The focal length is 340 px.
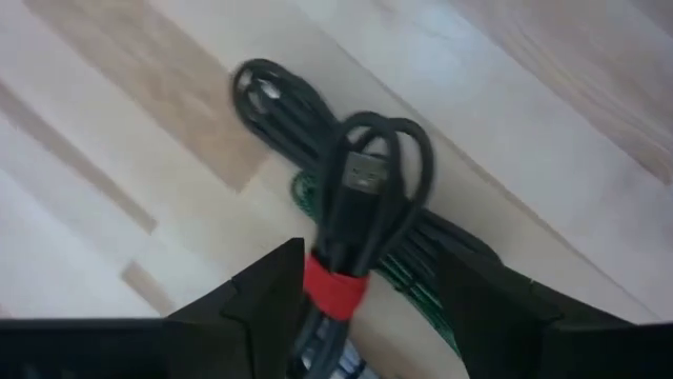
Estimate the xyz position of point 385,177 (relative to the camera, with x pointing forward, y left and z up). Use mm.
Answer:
(119, -17, 5)

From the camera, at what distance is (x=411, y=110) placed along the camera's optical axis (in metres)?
0.159

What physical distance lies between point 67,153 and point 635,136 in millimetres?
284

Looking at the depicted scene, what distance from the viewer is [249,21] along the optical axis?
0.542 ft

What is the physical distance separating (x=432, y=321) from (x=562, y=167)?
0.091 meters

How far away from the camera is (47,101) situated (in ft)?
0.621

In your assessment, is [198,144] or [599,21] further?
[198,144]

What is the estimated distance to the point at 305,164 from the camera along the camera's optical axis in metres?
0.149

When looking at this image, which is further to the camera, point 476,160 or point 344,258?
point 476,160

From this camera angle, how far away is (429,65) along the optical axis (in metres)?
0.155

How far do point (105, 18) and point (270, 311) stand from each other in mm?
191

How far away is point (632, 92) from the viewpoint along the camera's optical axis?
0.469ft

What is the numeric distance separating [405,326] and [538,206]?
0.282 ft

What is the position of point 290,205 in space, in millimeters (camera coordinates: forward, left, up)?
(174, 24, -7)

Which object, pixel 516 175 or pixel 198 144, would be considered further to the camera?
pixel 198 144

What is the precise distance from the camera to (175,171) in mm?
182

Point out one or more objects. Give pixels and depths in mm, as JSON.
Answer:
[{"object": "red strap", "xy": [335, 288], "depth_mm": 128}]

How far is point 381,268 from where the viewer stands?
0.160m
